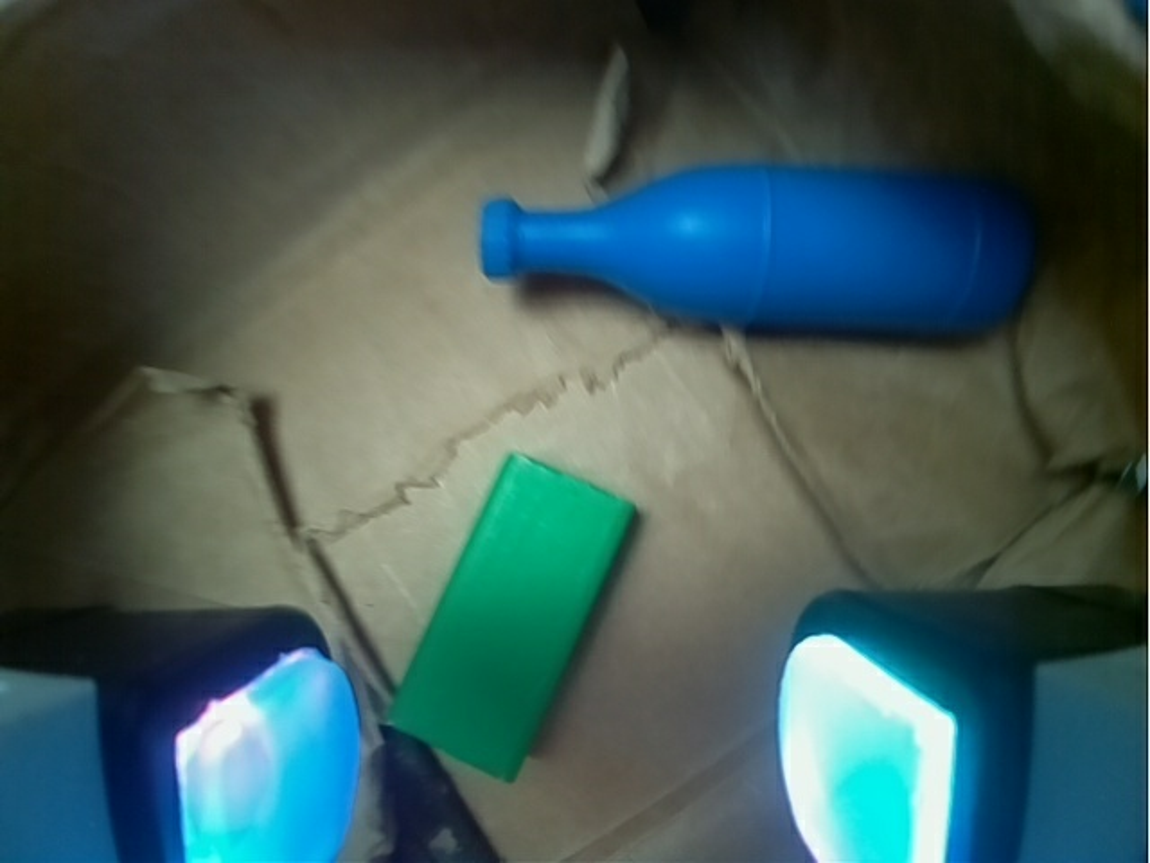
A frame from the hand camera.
Would sliding the green block at (500, 637) rightward in the image start closing the horizontal gap to the blue bottle-shaped toy?
yes
In OpenGL-style texture coordinates with v = 0 at the bottom of the image, which has the greater v, the green block at (500, 637) or the blue bottle-shaped toy?
the blue bottle-shaped toy
Sorting by position in the frame with the highest in the image listed first, which of the blue bottle-shaped toy or the green block at (500, 637) comes first?
the blue bottle-shaped toy
Which way do you tap the green block at (500, 637), right or left in this view, to open the gap between it and the blue bottle-shaped toy?
left
